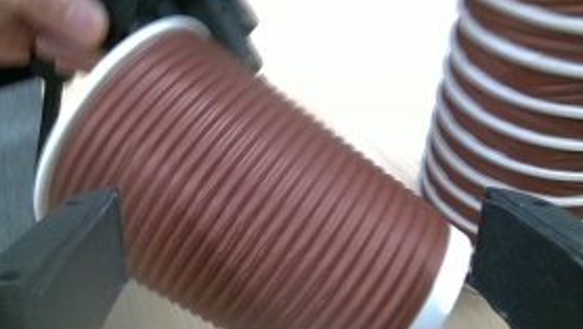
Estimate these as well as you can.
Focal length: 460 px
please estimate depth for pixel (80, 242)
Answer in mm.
I'd estimate 76 mm.
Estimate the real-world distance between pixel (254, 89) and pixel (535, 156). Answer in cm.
Around 10.7 cm, point to point.
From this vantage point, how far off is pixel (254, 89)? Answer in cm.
I'd estimate 15.0 cm.
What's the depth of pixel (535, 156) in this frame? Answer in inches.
Roughly 6.9 in from the viewpoint.
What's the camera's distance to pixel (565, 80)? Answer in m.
0.154 m or so.
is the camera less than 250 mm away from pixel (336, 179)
yes
